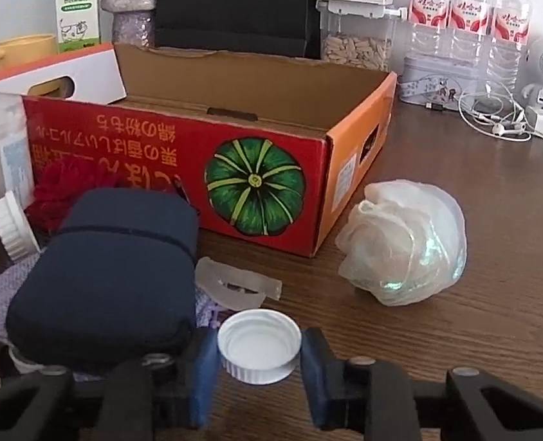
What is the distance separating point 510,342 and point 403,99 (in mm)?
465

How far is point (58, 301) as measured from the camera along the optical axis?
0.534ft

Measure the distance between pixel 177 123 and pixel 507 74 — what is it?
570 mm

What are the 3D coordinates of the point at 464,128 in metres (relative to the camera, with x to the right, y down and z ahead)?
(0.229, -0.109, 0.528)

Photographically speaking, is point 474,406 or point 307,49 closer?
point 474,406

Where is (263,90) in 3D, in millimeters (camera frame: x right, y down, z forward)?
(-8, -132, 476)

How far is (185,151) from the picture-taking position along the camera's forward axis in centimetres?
26.8

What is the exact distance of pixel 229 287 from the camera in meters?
0.226

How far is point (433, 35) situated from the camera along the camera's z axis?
25.07 inches

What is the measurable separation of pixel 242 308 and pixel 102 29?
2.469 ft

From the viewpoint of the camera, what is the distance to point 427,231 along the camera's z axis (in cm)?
20.4

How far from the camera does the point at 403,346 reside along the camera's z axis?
212mm

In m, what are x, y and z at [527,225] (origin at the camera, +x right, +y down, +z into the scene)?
(0.193, 0.004, 0.326)

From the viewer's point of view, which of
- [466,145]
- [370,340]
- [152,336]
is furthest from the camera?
[466,145]

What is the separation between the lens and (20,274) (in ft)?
0.679

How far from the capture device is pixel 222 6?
0.671m

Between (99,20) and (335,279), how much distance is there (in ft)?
2.378

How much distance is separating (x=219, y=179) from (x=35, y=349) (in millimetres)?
147

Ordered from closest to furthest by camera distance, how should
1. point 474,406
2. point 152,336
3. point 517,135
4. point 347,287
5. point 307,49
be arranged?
1. point 474,406
2. point 152,336
3. point 347,287
4. point 517,135
5. point 307,49

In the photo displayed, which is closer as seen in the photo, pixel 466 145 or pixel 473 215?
pixel 473 215

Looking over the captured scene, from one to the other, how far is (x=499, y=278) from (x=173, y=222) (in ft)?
0.625

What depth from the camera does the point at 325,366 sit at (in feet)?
0.356

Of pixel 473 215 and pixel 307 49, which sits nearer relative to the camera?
pixel 473 215
